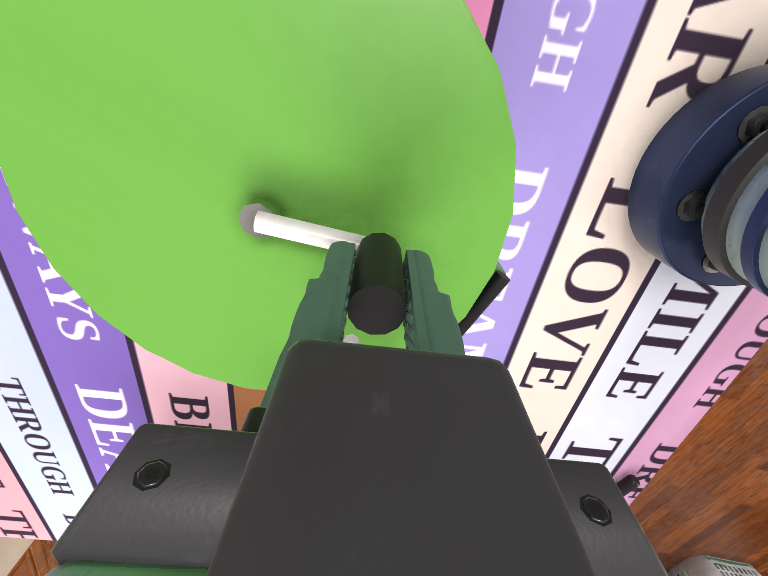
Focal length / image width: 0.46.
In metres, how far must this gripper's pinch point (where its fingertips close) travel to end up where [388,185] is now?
0.039

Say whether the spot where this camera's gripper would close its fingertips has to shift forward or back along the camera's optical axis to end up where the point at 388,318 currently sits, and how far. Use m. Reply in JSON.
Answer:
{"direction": "back", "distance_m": 0.033}

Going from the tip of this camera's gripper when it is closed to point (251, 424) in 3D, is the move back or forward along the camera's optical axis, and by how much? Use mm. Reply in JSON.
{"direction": "back", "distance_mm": 97}

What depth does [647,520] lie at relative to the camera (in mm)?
1944

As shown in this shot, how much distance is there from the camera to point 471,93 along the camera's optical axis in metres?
0.158

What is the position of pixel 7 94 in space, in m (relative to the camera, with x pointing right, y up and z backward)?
(-0.164, 0.084, -0.159)

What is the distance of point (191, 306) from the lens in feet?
0.697

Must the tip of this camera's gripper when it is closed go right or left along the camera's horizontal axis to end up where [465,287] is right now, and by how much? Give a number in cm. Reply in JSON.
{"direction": "right", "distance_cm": 4.8}

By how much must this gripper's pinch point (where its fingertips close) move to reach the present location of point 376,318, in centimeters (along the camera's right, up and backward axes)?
(0.0, -2.3, 3.3)

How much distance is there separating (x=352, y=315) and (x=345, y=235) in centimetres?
5.4

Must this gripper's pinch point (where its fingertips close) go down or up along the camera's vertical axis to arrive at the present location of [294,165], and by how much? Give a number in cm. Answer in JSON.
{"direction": "up", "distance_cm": 4.6}

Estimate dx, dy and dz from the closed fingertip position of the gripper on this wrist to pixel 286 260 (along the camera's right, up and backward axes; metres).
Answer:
(-0.050, 0.003, -0.029)

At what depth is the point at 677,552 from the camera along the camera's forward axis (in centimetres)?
210.8

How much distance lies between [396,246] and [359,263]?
2.5 centimetres

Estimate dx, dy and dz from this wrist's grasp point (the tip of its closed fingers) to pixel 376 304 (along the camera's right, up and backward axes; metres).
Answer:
(0.000, -0.018, 0.036)

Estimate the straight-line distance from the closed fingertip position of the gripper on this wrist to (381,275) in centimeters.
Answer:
3.4

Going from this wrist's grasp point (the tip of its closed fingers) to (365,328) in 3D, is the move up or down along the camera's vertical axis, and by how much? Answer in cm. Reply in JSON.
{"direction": "down", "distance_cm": 2.7}

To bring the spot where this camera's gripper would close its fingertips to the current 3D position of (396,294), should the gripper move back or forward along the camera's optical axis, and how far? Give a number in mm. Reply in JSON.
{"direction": "back", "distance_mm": 38}

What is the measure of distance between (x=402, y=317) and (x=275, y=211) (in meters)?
0.087

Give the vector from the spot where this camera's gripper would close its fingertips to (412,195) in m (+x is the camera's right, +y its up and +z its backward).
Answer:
(0.016, 0.034, -0.012)
